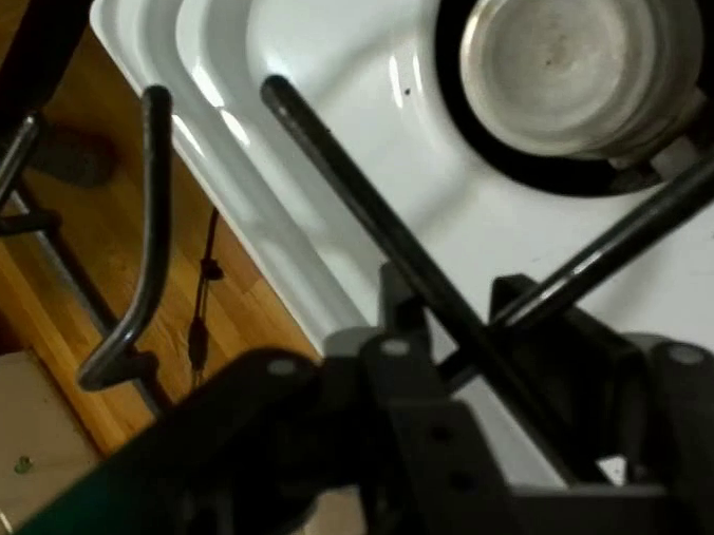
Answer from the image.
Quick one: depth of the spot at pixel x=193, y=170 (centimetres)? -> 29.1 centimetres
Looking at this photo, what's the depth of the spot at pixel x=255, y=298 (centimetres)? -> 147.2 centimetres
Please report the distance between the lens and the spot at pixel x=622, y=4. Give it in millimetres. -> 219 millimetres
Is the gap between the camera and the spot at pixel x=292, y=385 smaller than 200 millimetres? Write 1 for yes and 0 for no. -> 1
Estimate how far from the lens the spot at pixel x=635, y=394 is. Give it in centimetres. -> 11.0 centimetres
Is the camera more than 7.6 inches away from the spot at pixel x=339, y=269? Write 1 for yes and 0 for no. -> 1
